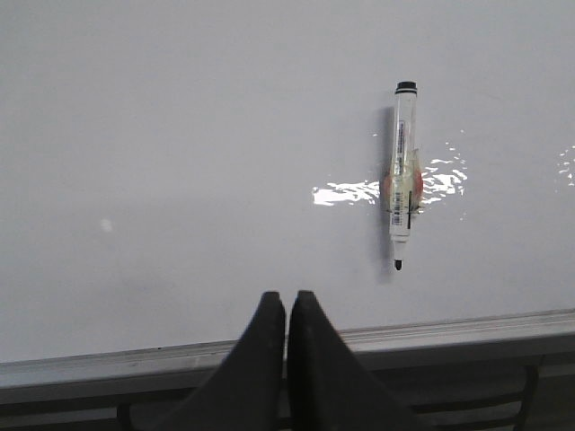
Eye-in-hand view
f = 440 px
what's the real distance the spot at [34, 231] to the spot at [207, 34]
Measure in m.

About 0.198 metres, straight-line.

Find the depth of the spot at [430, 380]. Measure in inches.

The camera is 16.6 inches from the spot at [430, 380].

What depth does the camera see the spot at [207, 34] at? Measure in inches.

Close to 13.5 inches.

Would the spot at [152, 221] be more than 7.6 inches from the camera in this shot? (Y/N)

Y

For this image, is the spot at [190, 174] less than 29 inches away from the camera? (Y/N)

Y

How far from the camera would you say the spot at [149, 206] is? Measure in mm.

Somewhere near 339 millimetres.

